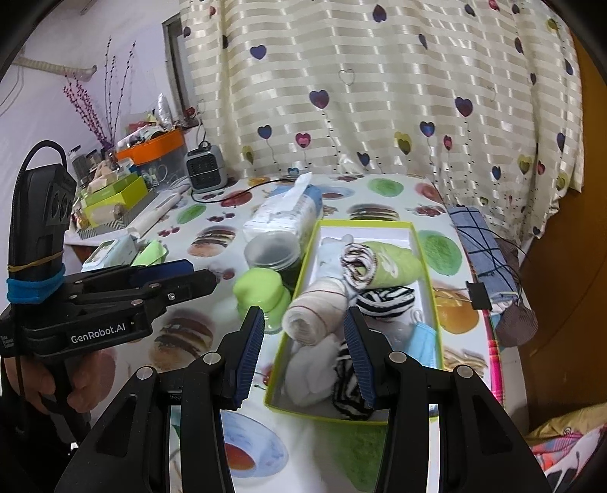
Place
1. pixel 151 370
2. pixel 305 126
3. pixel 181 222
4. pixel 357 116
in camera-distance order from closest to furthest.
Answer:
pixel 151 370 → pixel 181 222 → pixel 357 116 → pixel 305 126

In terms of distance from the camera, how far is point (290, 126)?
0.65 m

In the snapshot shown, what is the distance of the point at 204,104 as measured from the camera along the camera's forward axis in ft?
1.90

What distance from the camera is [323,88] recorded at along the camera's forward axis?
0.57m

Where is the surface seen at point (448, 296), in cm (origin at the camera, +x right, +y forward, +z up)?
(18.9, 25.4, -5.4)

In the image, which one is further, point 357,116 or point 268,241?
point 357,116

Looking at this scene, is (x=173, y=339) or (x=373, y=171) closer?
(x=173, y=339)

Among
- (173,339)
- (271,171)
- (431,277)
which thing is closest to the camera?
(173,339)

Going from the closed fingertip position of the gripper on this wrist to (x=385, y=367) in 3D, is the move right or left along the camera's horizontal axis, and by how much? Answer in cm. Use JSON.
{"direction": "right", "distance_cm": 2.9}

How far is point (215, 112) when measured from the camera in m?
0.60

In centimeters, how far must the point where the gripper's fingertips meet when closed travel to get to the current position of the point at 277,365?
9.3

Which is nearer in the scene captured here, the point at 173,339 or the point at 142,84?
the point at 173,339

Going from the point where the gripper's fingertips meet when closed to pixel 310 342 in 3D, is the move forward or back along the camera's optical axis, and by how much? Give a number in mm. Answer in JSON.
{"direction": "forward", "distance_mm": 65}

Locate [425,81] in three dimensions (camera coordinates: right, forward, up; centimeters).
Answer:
(33.6, 43.7, 47.0)

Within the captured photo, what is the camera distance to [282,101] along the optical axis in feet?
1.96

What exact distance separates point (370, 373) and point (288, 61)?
76.1cm

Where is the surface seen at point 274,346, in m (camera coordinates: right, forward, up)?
(-0.030, 0.243, -0.101)

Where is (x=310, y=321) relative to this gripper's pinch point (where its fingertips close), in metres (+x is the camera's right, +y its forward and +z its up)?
(0.006, 0.068, -0.022)

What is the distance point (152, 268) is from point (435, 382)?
20.6 centimetres

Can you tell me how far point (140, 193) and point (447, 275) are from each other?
90.6cm

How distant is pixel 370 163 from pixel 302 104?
28.4 cm

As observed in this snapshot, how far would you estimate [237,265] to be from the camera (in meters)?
0.36

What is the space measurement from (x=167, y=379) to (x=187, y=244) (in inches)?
16.19

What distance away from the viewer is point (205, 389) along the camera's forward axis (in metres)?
0.06

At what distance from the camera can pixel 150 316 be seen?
10.3cm

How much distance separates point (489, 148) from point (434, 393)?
2.634ft

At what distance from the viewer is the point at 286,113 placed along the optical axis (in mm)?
622
